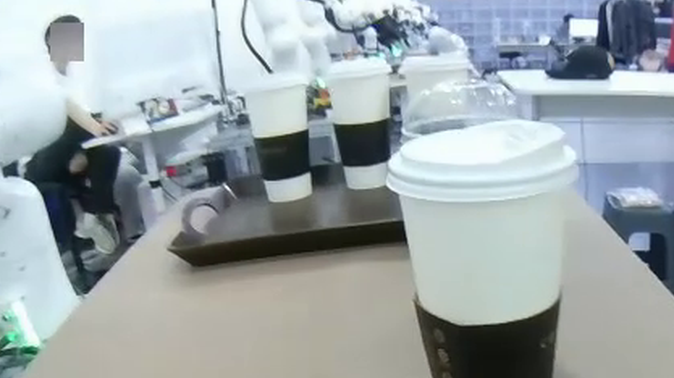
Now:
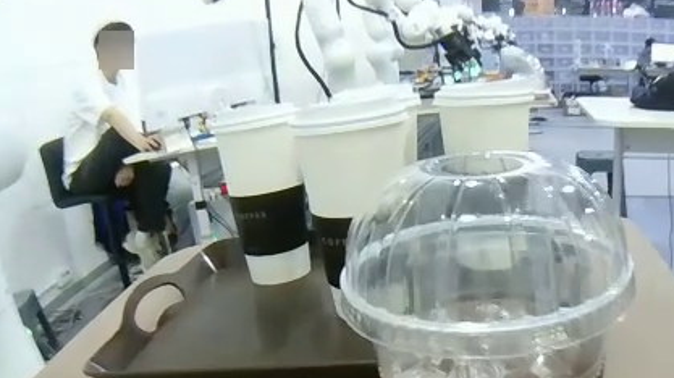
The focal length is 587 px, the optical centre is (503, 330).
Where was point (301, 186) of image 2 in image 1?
[307, 131]
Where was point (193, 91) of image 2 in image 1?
[146, 78]
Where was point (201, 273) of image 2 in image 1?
[225, 200]
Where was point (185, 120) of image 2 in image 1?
[141, 104]
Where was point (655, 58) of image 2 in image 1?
[573, 34]
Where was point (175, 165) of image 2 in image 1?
[124, 150]
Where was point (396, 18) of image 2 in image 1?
[333, 5]
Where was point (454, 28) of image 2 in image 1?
[386, 12]
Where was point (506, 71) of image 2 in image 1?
[433, 50]
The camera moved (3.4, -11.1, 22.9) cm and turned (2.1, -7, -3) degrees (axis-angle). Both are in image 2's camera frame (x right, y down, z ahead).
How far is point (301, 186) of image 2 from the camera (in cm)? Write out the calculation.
Same point in image 1: (307, 131)
Lens distortion: too large to triangulate
Estimated depth ~ 52.1 cm
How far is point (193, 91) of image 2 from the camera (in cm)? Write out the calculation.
Same point in image 1: (146, 78)
Lens distortion: too large to triangulate
Estimated depth ~ 191.8 cm
